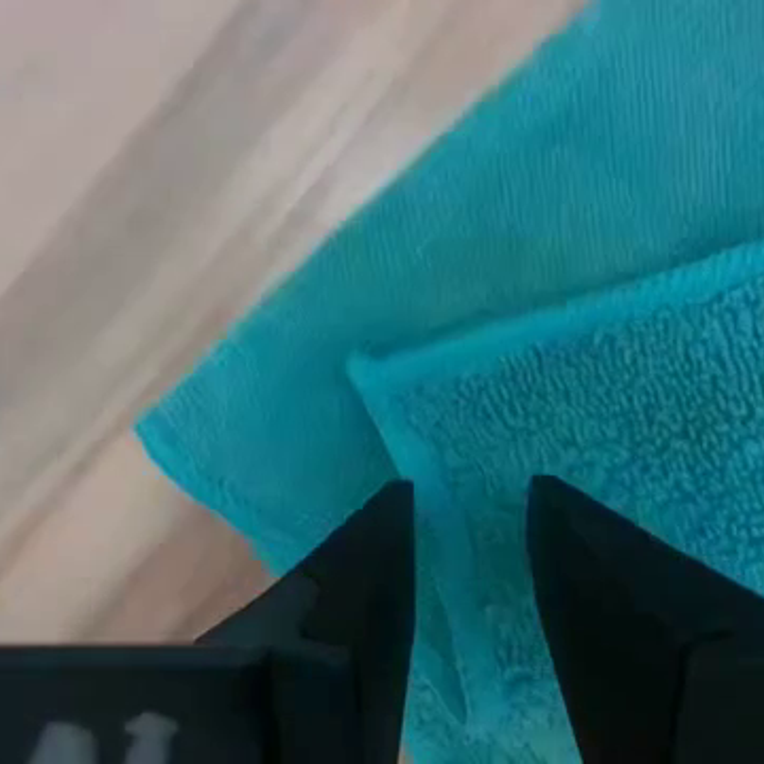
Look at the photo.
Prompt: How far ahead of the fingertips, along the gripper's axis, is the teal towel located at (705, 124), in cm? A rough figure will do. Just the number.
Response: 3

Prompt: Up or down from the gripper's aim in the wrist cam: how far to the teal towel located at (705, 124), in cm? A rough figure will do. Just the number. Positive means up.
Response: 6

